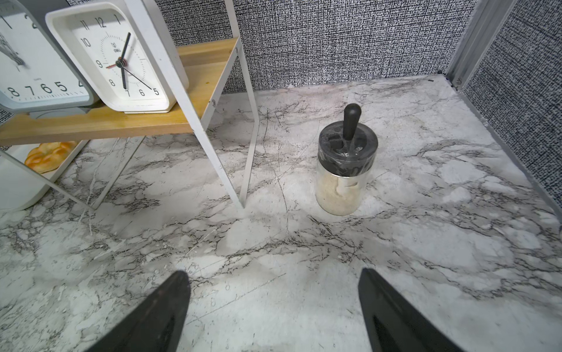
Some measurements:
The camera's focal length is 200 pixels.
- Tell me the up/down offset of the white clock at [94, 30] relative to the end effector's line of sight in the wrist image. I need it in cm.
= up: 11.4
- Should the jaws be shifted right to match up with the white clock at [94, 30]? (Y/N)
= N.
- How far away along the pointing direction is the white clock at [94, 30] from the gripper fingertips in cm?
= 14.4
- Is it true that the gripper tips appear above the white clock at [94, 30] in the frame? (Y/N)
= N.
